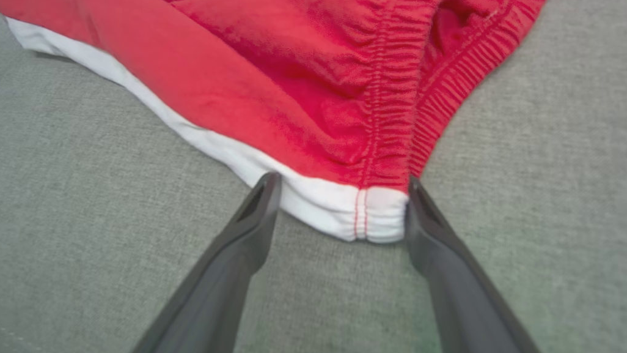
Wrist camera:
Along the camera's viewing axis, the point at (279, 343) is 3.8 in out.
Relative to the camera, the shorts at (295, 59) sit at a depth of 4.7 in.
From the lens, the point at (612, 114) is about 3.5 in away.
Along the viewing axis, the point at (211, 181) lies beyond the point at (501, 159) by 1.2 in.
The point at (585, 347) appears at a camera distance of 2.9 in.
From the lens, the point at (30, 304) is about 5.0 in away.
The real-world distance between the point at (585, 347) and the shorts at (295, 59) is approximately 5.2 in.
The picture puts the point at (57, 234) at a depth of 5.4 in.
